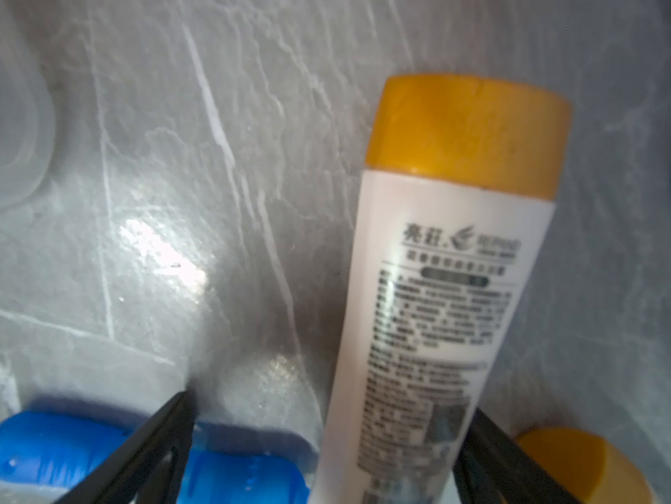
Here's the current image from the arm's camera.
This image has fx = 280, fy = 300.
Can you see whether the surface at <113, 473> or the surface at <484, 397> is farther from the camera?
the surface at <484, 397>
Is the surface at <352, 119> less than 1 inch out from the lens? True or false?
false
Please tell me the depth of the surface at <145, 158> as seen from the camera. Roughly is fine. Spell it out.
three inches
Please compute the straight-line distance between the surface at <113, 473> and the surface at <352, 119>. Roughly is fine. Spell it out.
four inches
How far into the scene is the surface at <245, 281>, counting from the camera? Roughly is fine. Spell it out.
three inches
